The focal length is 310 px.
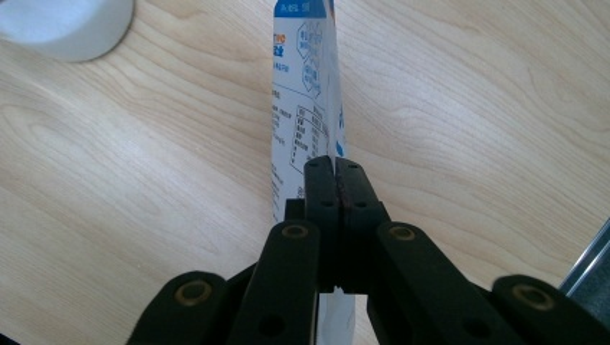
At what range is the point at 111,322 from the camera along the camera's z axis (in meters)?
0.222

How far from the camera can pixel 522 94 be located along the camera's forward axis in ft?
0.723

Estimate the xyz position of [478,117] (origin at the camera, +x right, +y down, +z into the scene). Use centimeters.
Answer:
(12.3, -3.9, 22.0)

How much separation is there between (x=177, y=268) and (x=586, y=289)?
302 mm

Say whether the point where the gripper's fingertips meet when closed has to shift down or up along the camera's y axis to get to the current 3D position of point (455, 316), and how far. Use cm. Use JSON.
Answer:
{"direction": "down", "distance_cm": 1.6}

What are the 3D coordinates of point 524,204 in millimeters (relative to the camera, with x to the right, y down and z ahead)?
(161, 24, 227)

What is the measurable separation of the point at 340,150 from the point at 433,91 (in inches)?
4.73

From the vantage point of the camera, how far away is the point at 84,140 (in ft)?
0.693

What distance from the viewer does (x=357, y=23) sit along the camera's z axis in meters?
0.212

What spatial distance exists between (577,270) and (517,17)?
0.191 metres

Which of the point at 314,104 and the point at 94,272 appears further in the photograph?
the point at 94,272

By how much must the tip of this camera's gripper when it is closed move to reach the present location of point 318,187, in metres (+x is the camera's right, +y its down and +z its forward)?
(-0.005, -0.002, -0.020)

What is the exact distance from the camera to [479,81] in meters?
0.218

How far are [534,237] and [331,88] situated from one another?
0.205 metres

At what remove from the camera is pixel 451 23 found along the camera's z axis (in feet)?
0.703

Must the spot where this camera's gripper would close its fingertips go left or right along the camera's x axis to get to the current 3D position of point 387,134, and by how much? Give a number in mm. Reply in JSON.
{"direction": "right", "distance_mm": 49}

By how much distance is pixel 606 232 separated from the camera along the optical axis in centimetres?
23.1

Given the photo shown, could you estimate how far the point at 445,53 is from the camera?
0.708ft

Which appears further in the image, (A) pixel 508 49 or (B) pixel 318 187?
(A) pixel 508 49

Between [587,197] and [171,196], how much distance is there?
0.300 m

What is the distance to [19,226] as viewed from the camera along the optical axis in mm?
214

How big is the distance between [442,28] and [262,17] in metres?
0.123

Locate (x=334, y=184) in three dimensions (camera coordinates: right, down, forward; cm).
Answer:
(0.9, 0.4, 9.5)

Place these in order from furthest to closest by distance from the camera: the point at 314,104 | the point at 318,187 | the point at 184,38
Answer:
the point at 184,38 > the point at 314,104 > the point at 318,187

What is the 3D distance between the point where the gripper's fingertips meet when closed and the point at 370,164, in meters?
0.114

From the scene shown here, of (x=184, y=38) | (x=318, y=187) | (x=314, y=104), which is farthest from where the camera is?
(x=184, y=38)
